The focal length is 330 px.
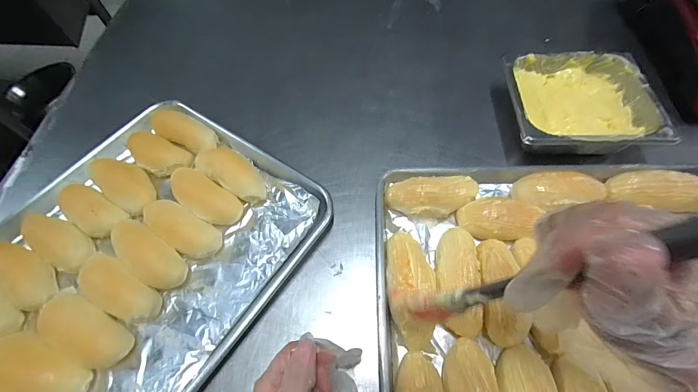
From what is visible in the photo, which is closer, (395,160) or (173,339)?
(173,339)

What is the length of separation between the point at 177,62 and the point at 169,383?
1.653ft

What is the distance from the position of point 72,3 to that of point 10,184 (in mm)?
900

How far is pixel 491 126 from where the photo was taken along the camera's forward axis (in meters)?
0.476

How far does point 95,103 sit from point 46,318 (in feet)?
1.116

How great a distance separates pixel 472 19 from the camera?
23.01 inches

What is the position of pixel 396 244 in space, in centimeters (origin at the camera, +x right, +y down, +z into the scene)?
(5.1, 5.3, 35.4)

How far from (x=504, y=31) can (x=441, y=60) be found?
12.9cm

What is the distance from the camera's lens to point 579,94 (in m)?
0.451

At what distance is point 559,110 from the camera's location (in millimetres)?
435

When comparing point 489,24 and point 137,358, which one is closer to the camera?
point 137,358

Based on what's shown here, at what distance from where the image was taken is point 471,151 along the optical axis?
0.457 metres

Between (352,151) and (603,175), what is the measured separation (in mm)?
315

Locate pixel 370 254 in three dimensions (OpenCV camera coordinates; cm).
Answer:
(2.5, 6.8, 38.7)

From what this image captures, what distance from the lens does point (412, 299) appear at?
263mm

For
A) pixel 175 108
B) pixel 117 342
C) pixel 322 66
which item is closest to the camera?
pixel 117 342

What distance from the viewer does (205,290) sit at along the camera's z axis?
0.369m

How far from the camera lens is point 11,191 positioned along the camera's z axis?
0.452 m

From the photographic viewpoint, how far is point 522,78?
1.535ft

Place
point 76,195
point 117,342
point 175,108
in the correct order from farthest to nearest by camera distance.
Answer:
1. point 175,108
2. point 76,195
3. point 117,342

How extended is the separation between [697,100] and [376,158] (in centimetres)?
44.4

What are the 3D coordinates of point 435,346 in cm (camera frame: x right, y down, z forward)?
(8.7, 15.1, 33.2)

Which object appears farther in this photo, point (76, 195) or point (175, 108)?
point (175, 108)
